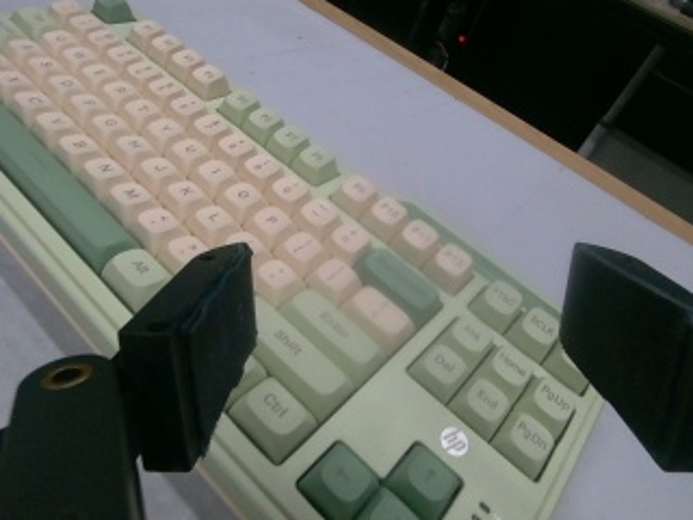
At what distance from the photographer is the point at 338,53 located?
1.450ft

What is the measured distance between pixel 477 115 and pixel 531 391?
31.8 cm

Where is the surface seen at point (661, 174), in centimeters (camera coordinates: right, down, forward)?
(99.9, -27.1, 143.0)

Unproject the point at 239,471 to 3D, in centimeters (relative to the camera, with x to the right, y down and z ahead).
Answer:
(-3.1, 6.2, 13.9)

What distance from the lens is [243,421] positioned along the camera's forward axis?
146mm

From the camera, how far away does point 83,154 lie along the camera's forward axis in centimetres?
20.3

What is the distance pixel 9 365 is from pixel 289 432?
0.100m

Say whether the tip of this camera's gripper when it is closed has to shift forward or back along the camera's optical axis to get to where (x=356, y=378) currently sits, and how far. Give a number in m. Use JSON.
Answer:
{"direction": "forward", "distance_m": 0.052}

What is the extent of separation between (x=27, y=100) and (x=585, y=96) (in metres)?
1.633

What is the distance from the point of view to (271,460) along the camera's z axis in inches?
5.66

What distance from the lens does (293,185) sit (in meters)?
0.218

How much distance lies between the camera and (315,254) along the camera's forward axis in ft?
0.640

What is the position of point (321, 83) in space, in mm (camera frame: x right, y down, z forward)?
(-20, -145, 387)

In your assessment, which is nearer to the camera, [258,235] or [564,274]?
[258,235]

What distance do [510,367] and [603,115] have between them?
1.578m

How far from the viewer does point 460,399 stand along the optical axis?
16.8 cm

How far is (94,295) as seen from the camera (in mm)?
167

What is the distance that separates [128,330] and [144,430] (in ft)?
0.050

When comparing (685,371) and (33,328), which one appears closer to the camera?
(685,371)

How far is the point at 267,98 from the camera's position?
0.342 m

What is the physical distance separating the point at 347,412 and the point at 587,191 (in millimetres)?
318

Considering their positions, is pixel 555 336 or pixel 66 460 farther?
pixel 555 336

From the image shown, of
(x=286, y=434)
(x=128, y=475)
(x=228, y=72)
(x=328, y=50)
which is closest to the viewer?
(x=128, y=475)

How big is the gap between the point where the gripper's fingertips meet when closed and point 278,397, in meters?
0.064

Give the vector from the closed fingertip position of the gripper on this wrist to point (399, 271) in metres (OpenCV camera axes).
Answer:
(0.008, -0.002, 0.085)

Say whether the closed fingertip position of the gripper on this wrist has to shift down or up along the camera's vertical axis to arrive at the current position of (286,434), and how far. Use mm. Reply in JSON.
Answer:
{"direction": "down", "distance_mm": 46}

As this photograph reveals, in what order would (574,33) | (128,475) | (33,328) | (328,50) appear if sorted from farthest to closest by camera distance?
(574,33) > (328,50) > (33,328) > (128,475)
